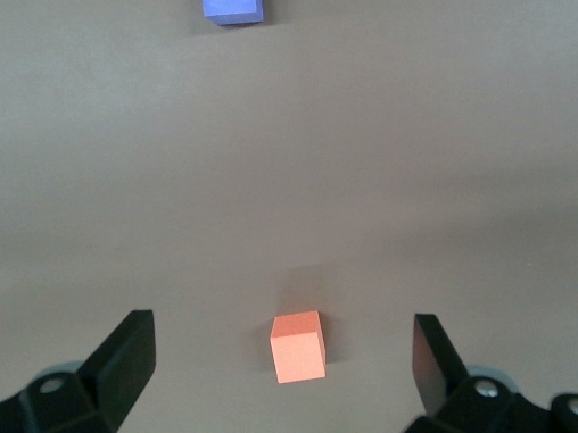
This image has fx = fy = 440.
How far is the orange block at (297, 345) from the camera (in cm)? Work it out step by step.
Physical size ≈ 8.1 cm
Endpoints: (292, 314), (303, 379)
Size in the image = sqrt((303 - 292)^2 + (379 - 314)^2) = 66 px
Distance = focal length * physical size / size in the image = 440 * 8.1 / 66 = 54.0 cm
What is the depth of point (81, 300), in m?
0.603
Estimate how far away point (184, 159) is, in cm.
57.2
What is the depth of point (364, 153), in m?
0.570
